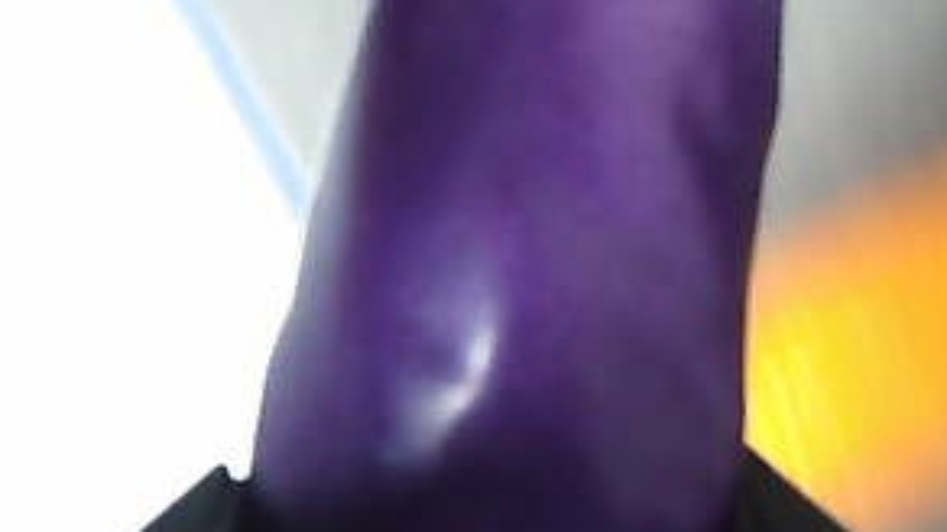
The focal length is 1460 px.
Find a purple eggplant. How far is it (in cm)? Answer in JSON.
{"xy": [501, 423], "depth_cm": 9.1}
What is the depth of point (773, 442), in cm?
24.1
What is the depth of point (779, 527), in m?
0.103
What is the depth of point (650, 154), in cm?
10.0
